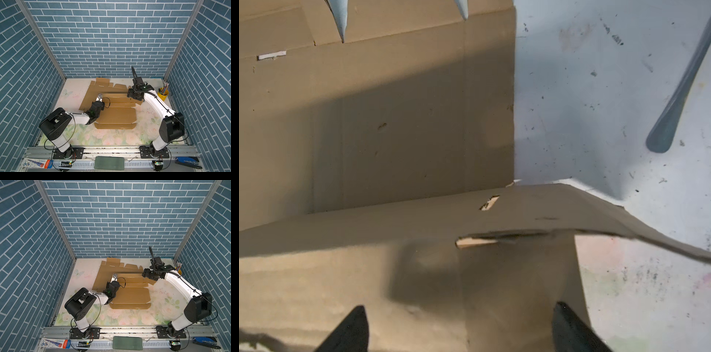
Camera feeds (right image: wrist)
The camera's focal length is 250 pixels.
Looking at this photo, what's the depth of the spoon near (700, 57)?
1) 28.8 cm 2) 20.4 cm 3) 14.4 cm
2
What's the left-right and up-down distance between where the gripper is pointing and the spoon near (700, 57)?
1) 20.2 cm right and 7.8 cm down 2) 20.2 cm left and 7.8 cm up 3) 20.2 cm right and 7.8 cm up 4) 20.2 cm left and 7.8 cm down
3
